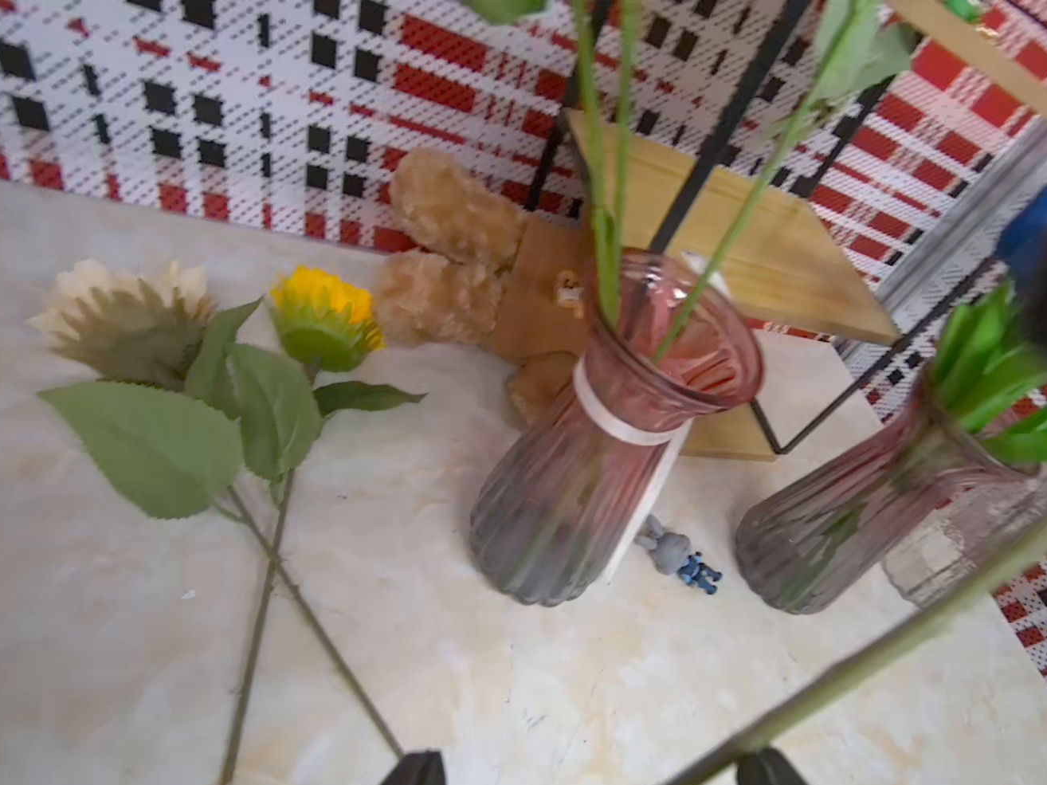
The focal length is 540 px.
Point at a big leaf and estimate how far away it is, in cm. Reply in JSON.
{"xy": [166, 449], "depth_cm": 30.6}
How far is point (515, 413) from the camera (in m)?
0.48
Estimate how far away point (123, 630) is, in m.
0.28
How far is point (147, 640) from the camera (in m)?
0.28
